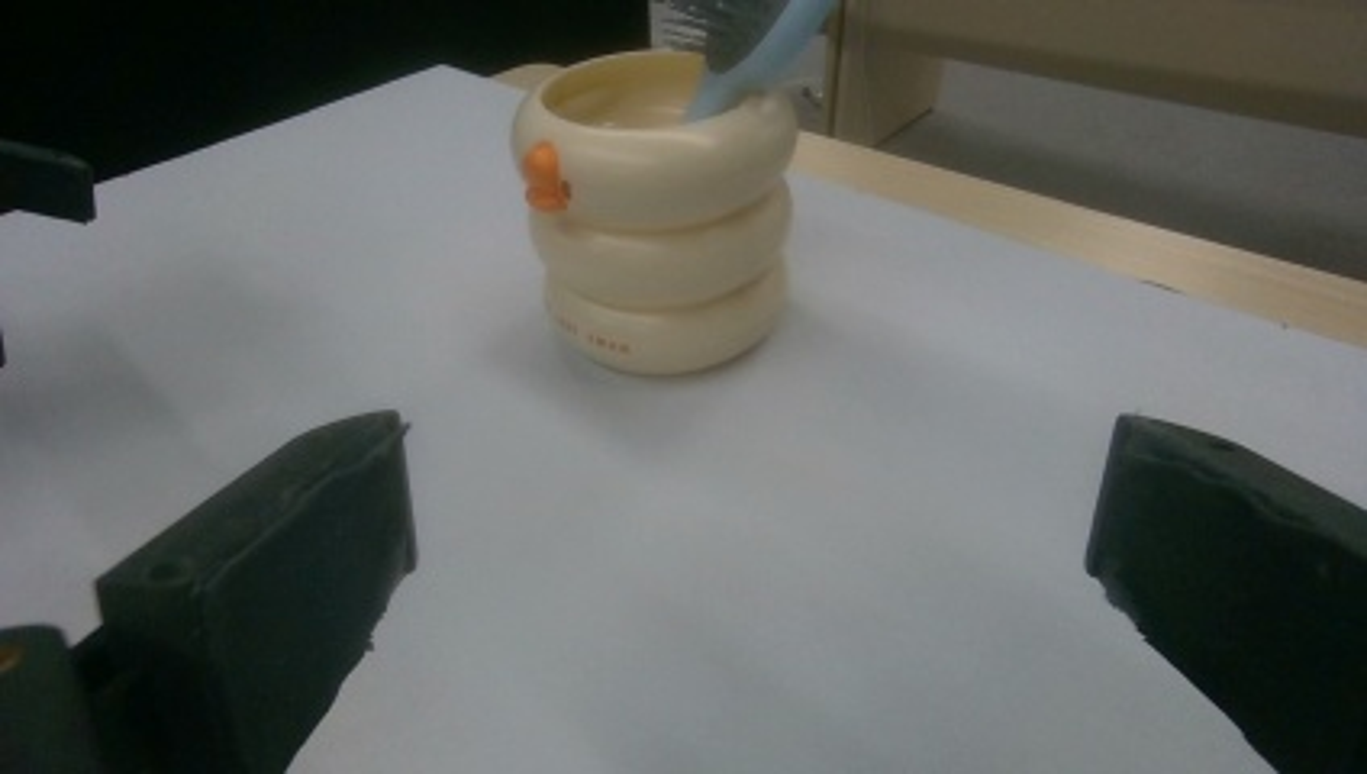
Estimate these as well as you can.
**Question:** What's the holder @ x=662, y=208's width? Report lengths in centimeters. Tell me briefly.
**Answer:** Probably around 9.5 cm.

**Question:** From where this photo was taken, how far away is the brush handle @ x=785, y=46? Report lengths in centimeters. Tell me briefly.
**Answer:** Roughly 21.9 cm.

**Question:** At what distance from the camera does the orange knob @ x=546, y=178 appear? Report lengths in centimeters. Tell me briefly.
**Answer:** It's about 22.9 cm away.

